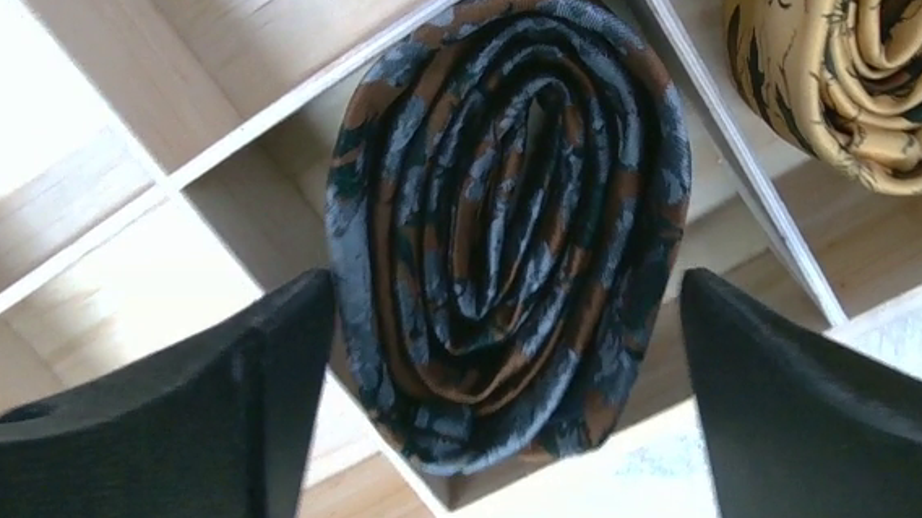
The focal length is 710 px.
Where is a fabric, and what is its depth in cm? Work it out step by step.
Position in the image: (513, 166)
Endpoints: (330, 251), (688, 198)
Apparent size = √((688 − 330)² + (251 − 198)²) = 362 px
Physical size ≈ 7.2 cm
Distance from the camera = focal length × physical size / apparent size = 710 × 7.2 / 362 = 14.1 cm
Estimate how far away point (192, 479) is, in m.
0.084
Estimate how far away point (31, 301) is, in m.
0.219
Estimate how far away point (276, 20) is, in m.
0.186
